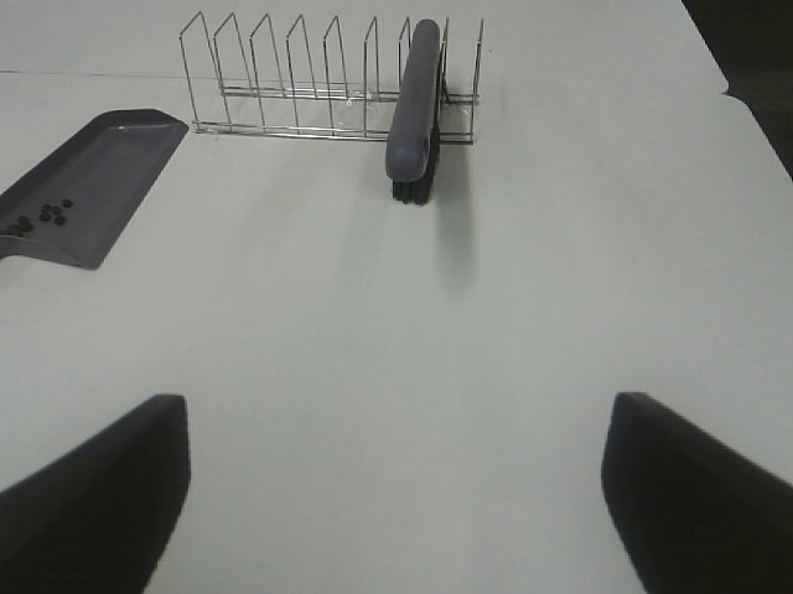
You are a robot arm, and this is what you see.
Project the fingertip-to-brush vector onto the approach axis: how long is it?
40.1 centimeters.
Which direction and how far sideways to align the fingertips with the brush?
Right by 2.0 centimeters.
